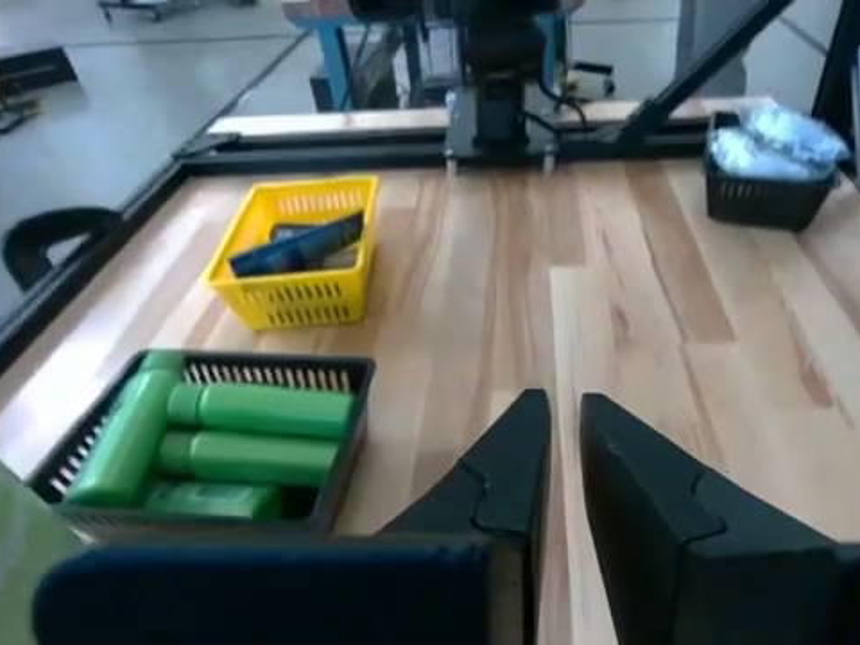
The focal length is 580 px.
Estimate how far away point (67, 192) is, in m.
2.577
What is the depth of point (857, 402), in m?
0.369
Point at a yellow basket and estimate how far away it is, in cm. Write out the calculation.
Position in the image: (301, 298)
Endpoints: (212, 260), (373, 247)
Size in pixels = sqrt((373 - 212)**2 + (260 - 247)**2) = 162 px
Physical size ~ 12.2 cm
Distance = focal length * physical size / size in pixels = 580 * 12.2 / 162 = 43.7 cm
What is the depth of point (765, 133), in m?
0.512
